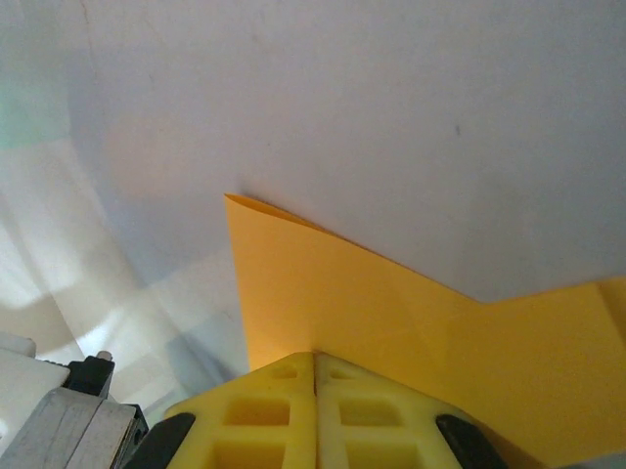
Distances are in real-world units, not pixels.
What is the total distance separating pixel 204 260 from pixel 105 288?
0.172 meters

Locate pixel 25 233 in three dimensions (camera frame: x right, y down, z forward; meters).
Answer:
(-0.368, -0.002, 0.491)

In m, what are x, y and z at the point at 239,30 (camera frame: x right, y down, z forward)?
(-0.013, -0.036, 0.068)

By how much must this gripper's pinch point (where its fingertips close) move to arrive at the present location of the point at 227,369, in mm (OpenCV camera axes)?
(-33, 18, 51)

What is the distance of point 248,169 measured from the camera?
0.083 metres

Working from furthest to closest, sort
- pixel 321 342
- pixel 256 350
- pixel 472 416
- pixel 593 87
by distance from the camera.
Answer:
pixel 256 350 > pixel 321 342 > pixel 472 416 > pixel 593 87

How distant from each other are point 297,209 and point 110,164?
0.103 m

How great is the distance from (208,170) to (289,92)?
0.123 feet

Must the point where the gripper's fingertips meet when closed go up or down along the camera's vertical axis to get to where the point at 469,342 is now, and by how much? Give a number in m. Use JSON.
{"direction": "up", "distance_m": 0.017}

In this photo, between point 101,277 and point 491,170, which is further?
point 101,277

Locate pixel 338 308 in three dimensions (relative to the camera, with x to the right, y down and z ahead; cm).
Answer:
(0.6, 1.5, 7.7)

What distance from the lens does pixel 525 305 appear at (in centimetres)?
5.0

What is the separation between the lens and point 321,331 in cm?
8.4

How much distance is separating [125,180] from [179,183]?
0.142 feet

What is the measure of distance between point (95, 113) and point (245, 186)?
0.084 m

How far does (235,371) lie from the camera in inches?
5.53

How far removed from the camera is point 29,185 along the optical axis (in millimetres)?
304

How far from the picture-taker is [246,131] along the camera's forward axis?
0.078 metres

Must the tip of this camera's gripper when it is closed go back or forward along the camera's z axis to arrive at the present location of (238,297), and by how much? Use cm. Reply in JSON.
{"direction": "forward", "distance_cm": 1.9}

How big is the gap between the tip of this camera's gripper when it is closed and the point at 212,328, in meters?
0.058

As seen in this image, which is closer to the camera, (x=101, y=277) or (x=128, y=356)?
(x=101, y=277)

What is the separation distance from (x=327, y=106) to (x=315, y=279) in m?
0.035

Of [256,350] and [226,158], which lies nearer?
[226,158]

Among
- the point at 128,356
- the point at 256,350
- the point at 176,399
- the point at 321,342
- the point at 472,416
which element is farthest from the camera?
the point at 128,356

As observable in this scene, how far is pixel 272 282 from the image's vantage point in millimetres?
90

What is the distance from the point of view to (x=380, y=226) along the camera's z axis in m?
0.063

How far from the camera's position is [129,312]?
22.6 cm
